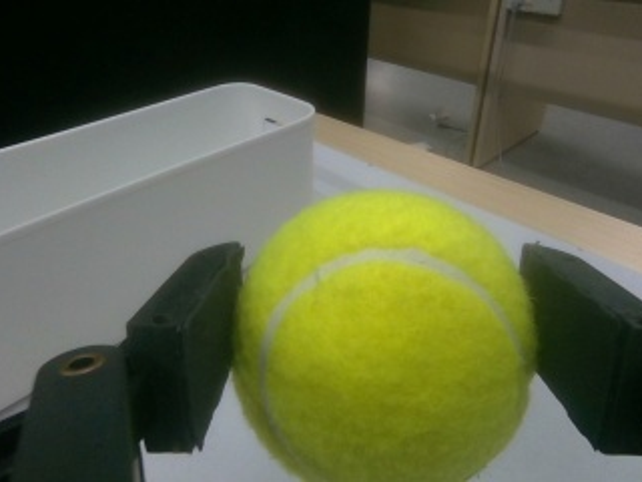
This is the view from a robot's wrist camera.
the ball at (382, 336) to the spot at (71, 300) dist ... 20.1 cm
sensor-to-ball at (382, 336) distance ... 7.0 cm
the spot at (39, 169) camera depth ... 27.0 cm
